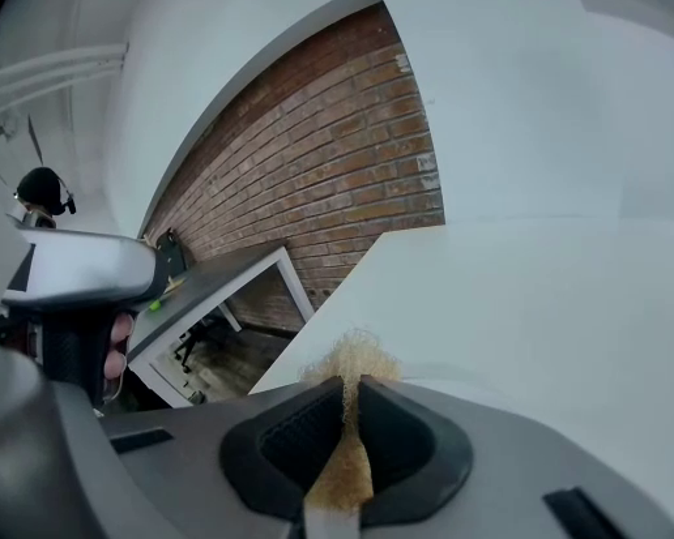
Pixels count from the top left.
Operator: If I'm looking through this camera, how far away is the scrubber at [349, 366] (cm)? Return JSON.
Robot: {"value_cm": 11}
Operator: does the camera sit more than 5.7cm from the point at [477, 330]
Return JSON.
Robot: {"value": true}
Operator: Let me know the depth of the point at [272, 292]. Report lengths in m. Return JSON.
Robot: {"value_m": 1.19}
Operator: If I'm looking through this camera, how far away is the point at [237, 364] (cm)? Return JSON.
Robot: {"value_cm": 132}
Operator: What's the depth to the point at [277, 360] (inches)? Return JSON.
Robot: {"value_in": 7}
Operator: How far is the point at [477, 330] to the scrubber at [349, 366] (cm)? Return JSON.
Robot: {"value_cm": 12}
